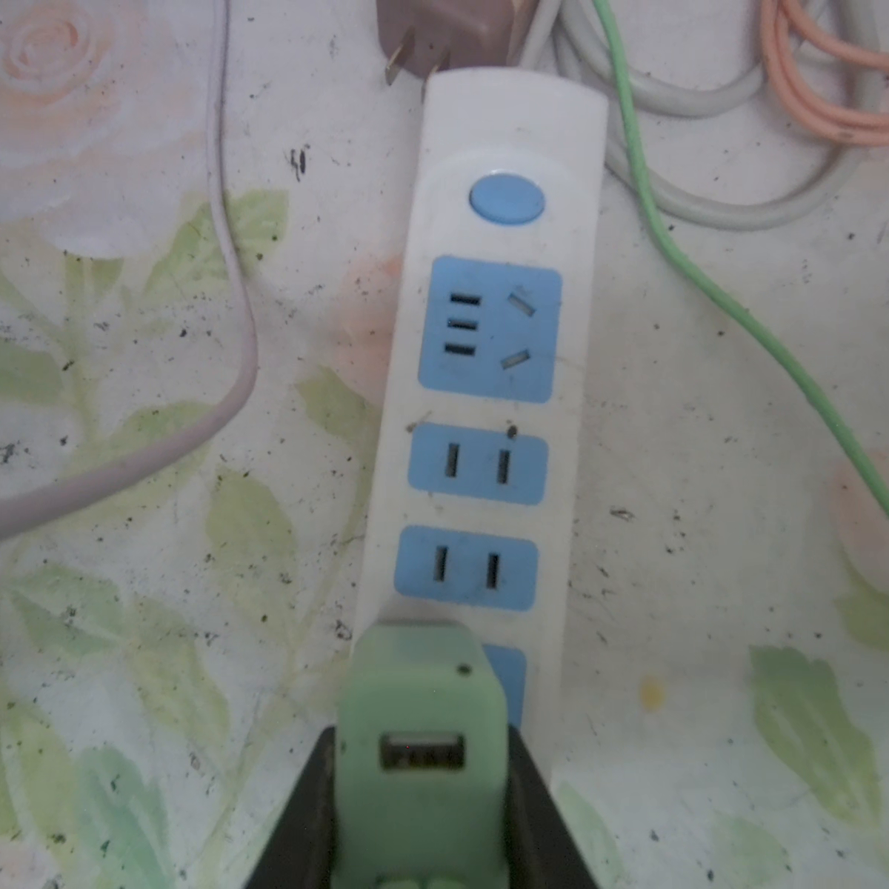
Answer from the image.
If the image is read out row by row starting from the top, is the white power strip reached before the pink adapter? Answer in JSON. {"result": "no"}
Reading the image line by line, starting at the top like a page of text, which of the pink adapter or the white power strip comes earlier? Answer in JSON. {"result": "the pink adapter"}
